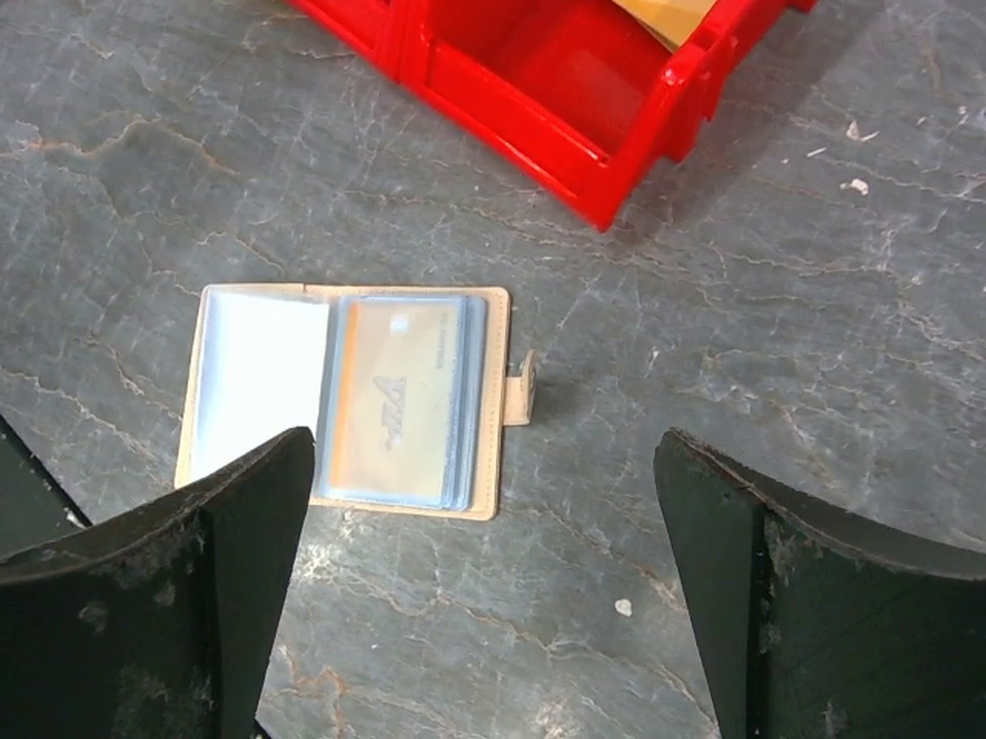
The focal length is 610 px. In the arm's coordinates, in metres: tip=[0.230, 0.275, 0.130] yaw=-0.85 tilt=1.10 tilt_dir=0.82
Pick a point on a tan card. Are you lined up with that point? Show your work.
Tan card: pixel (398, 404)
Spot straight below the gripper: (538, 465)
Error right in the image ≈ -0.061 m
Error up in the image ≈ 0.028 m
Image right, in the arm's axes = (cos(yaw), sin(yaw)) = (cos(-0.85), sin(-0.85)) = (0.660, -0.751)
Image up, in the arm's axes = (-sin(yaw), cos(yaw)) = (0.751, 0.660)
Move = error right × image right + error up × image up = -0.061 × (0.660, -0.751) + 0.028 × (0.751, 0.660) = (-0.019, 0.064) m
Goal = tip + move = (0.230, 0.275) + (-0.019, 0.064) = (0.211, 0.339) m
Length of the move = √((-0.019)² + 0.064²) = 0.067 m
Lined up (within 0.02 m)? 0.067 ≥ 0.02, so no
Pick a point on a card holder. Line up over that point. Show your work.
Card holder: pixel (347, 397)
Spot straight below the gripper: (538, 465)
Error right in the image ≈ -0.085 m
Error up in the image ≈ 0.032 m
Image right, in the arm's axes = (cos(yaw), sin(yaw)) = (cos(-0.85), sin(-0.85)) = (0.660, -0.751)
Image up, in the arm's axes = (-sin(yaw), cos(yaw)) = (0.751, 0.660)
Move = error right × image right + error up × image up = -0.085 × (0.660, -0.751) + 0.032 × (0.751, 0.660) = (-0.032, 0.085) m
Goal = tip + move = (0.230, 0.275) + (-0.032, 0.085) = (0.198, 0.360) m
Length of the move = √((-0.032)² + 0.085²) = 0.091 m
Lined up already (within 0.02 m)? 0.091 ≥ 0.02, so no
